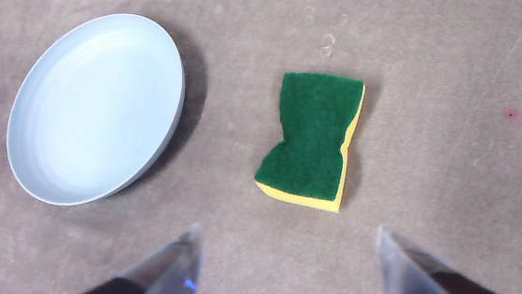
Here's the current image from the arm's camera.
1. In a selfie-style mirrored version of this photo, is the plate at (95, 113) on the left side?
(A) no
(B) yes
(A) no
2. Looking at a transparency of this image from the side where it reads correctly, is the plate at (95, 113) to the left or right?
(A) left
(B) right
(A) left
